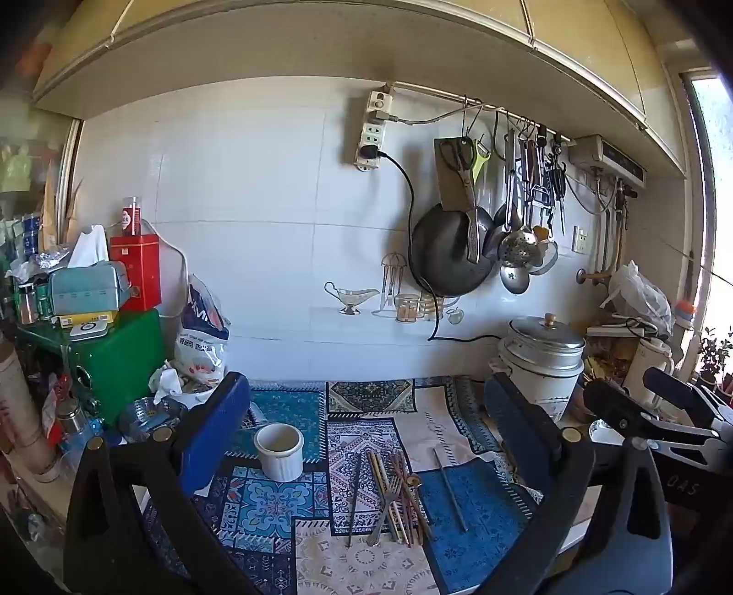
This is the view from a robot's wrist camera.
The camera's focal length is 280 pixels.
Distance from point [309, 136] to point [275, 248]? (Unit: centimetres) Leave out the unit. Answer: 28.3
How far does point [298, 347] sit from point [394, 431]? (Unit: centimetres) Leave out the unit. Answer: 32.6
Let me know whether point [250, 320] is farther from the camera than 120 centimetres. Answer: Nope
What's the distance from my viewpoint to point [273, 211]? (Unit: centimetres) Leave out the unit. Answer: 61.9
